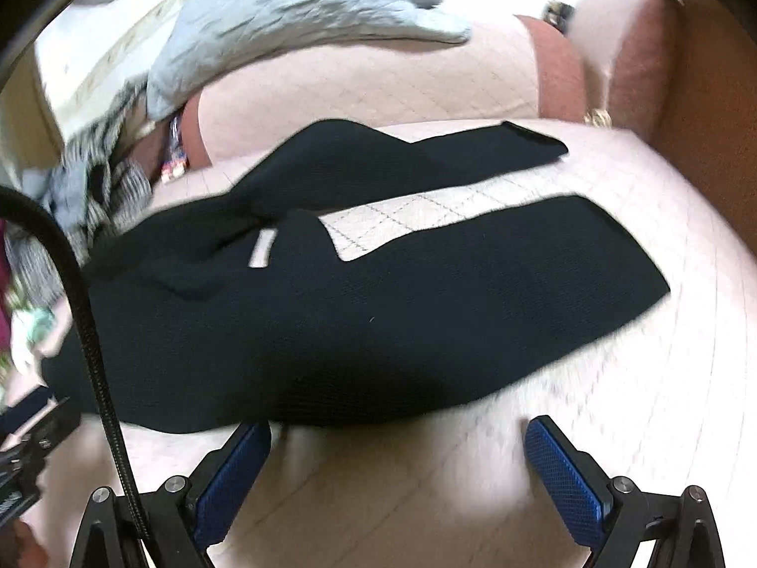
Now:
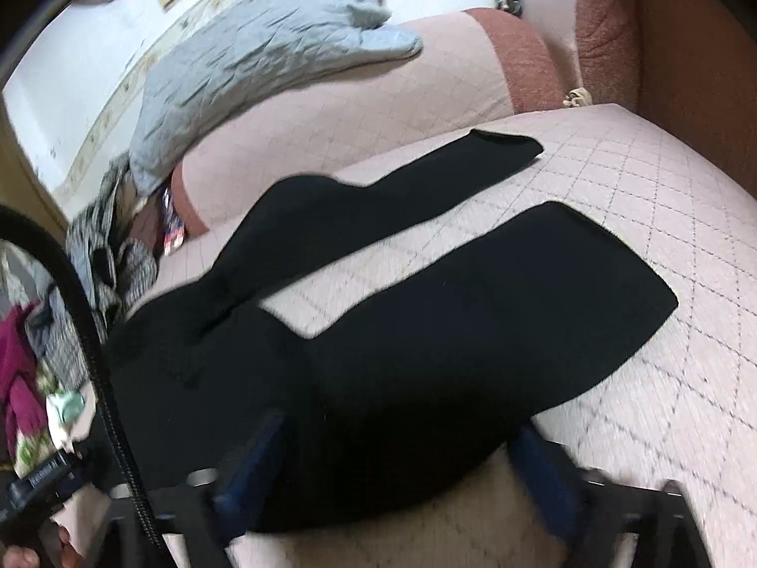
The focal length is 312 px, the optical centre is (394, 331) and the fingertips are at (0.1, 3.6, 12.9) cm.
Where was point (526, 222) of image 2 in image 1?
[555, 205]
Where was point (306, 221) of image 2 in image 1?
[347, 160]
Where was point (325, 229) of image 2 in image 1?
[364, 172]
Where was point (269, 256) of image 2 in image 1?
[302, 185]
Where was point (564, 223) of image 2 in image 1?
[586, 213]
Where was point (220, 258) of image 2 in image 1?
[246, 179]
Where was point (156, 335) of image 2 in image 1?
[156, 249]
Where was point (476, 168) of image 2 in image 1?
[507, 153]
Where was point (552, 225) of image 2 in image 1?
[576, 213]
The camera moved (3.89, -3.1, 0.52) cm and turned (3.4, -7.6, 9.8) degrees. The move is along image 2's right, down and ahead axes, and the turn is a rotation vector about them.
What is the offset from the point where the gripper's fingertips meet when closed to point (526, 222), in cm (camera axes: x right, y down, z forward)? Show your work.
In image 1: (555, 205)
Lens distortion: too large to triangulate
Estimated depth ≈ 15.8 cm
Right of the camera ≈ 7.5 cm
Down from the camera ≈ -6.2 cm
Offset = (right, down, depth) - fingertips = (7.5, -6.2, 15.8) - (0.1, 3.6, 12.9) = (7.4, -9.8, 2.9) cm
If I closed now, would that point be between the fingertips? no
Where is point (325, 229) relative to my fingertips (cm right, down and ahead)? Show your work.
In image 1: (364, 172)
Lens distortion: large, but it has little effect on this depth
Without the rotation = (364, 172) rotated by (-3.4, 7.6, -9.8) degrees = (381, 200)
Parallax in x = 381 - 325 = 56 px
Pixels from centre = 381 - 394 = -13 px
Depth = (focal length × move right - pixels from centre × move ahead) / parallax = (312 × 3.89 - (-13) × 0.52) / 56 = (1213.68 - (-6.76)) / 56 = 1220.44 / 56 = 21.8 cm
Right of the camera ≈ -5.1 cm
Down from the camera ≈ -7.5 cm
Offset = (right, down, depth) - fingertips = (-5.1, -7.5, 21.8) - (0.1, 3.6, 12.9) = (-5.2, -11.1, 8.9) cm
If I closed now, would that point be between the fingertips? no
